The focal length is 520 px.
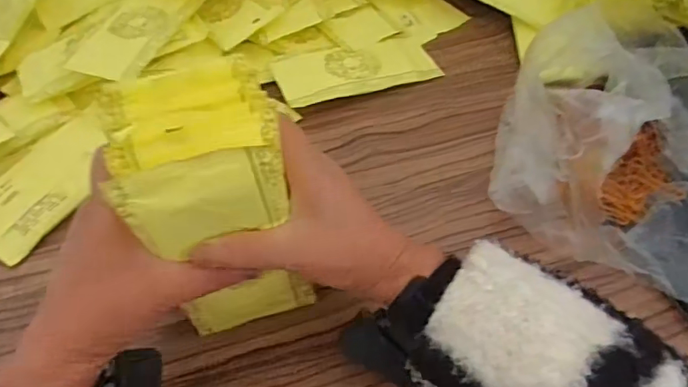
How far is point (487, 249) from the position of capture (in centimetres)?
31.8

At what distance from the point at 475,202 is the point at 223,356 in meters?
0.241

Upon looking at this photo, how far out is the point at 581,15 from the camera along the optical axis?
41.5 cm

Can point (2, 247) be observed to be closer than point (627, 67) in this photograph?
No

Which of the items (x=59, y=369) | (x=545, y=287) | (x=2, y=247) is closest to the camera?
(x=59, y=369)

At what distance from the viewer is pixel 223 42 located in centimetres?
57.4

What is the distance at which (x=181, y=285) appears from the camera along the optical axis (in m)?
0.306

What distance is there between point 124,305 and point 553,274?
0.816 feet

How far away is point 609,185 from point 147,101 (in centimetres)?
35.9

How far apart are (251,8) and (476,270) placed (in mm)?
432

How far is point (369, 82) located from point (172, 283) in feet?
1.074

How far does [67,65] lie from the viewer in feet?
1.717

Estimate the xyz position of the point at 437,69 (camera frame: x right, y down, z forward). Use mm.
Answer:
(102, -137, 575)

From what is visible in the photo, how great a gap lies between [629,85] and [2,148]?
0.539 metres

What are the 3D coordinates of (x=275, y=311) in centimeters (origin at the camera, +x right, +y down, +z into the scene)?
(-5.0, 8.6, 38.0)

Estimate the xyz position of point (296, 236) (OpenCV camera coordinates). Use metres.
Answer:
(-0.028, 0.026, 0.313)

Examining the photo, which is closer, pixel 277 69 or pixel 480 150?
pixel 480 150

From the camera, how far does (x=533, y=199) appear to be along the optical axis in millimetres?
415

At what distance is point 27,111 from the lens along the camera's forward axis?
531 millimetres

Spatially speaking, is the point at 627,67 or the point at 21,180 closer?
the point at 627,67

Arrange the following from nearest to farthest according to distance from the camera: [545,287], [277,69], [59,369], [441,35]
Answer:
[59,369] → [545,287] → [277,69] → [441,35]

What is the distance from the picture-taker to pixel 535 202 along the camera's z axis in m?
0.414

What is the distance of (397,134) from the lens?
517mm
